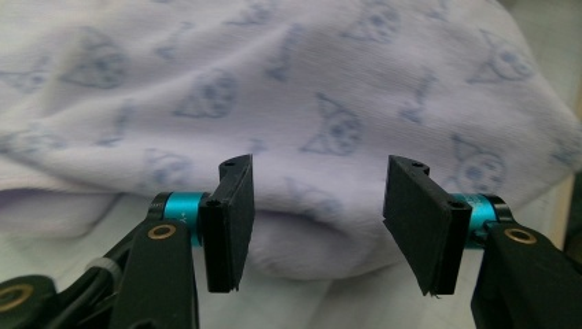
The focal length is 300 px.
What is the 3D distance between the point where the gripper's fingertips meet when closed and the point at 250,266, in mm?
42

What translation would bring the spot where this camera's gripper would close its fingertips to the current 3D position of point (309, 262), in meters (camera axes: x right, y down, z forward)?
(-0.003, 0.028, -0.007)

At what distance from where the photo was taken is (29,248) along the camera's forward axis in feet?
0.430

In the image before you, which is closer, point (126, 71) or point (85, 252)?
point (85, 252)

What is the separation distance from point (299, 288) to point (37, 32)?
233 mm

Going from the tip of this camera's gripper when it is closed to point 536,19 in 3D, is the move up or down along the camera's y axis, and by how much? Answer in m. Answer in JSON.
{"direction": "up", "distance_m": 0.121}

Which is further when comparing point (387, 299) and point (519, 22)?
point (519, 22)

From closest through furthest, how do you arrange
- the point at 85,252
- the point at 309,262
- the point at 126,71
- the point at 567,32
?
the point at 309,262
the point at 85,252
the point at 126,71
the point at 567,32

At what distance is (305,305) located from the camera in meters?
0.121

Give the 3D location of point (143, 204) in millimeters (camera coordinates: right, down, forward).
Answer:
(-65, 18, 130)

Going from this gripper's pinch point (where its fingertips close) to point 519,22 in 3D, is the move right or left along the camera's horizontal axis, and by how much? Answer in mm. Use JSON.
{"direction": "right", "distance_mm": 168}

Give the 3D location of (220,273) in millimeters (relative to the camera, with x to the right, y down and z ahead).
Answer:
(-18, 28, 75)

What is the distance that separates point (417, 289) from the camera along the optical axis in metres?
0.125

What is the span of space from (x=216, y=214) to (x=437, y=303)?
0.340ft

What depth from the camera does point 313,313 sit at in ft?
0.393

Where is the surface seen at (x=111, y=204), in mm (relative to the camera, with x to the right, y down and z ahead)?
(-79, 18, 131)

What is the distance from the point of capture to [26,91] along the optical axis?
17.4 cm

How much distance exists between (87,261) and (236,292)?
6.7cm

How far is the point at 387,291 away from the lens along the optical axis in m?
0.125

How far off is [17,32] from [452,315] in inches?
11.97

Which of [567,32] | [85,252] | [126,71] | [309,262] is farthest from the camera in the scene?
[567,32]

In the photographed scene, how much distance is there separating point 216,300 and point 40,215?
0.093 m

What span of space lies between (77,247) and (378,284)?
0.436 feet

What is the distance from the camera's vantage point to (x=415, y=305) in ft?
0.400

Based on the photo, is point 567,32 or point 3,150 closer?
point 3,150

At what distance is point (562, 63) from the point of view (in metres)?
0.205

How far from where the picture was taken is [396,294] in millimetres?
124
